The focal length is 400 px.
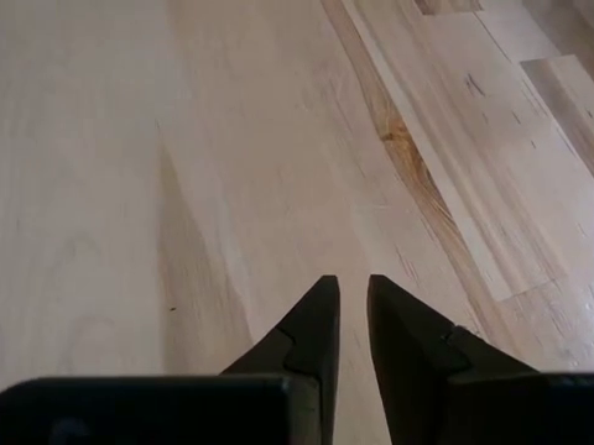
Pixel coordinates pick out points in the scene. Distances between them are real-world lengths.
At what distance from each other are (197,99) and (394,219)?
9.4cm

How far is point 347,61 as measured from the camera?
0.623 feet

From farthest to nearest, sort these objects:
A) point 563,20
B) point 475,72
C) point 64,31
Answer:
1. point 563,20
2. point 475,72
3. point 64,31

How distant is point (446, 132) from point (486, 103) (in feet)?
0.112

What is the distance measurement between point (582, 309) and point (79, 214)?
19.7 centimetres

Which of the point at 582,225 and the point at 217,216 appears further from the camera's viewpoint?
the point at 582,225

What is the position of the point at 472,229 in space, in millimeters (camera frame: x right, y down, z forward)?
(74, 3, 165)

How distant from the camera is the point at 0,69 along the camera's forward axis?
0.514 ft

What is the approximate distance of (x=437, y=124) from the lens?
18.4cm

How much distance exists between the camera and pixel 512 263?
161 mm

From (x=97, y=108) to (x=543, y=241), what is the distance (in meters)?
0.192

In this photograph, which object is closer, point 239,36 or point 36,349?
point 36,349

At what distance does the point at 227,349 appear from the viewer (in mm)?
130

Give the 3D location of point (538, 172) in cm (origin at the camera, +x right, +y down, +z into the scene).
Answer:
(11.6, -2.4, 18.4)

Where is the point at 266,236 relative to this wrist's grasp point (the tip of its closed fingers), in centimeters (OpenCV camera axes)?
(-2.8, -1.3, 4.0)

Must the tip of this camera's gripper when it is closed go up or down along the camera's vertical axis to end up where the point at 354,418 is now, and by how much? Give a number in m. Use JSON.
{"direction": "down", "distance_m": 0.045}

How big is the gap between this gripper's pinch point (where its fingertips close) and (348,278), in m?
0.039

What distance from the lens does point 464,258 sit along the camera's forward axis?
158 mm

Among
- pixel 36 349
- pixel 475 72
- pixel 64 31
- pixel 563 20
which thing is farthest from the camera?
pixel 563 20

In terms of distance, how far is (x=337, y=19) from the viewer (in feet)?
0.657

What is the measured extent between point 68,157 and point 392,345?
131 mm

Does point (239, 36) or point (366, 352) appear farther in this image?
point (239, 36)

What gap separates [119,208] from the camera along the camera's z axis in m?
0.143

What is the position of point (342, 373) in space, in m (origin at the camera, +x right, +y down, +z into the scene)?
(0.015, 0.051, 0.133)

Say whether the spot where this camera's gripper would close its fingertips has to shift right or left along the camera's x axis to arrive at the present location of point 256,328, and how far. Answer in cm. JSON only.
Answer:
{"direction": "left", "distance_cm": 3.0}

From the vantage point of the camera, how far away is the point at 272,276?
14.2 cm

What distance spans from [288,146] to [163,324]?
83mm
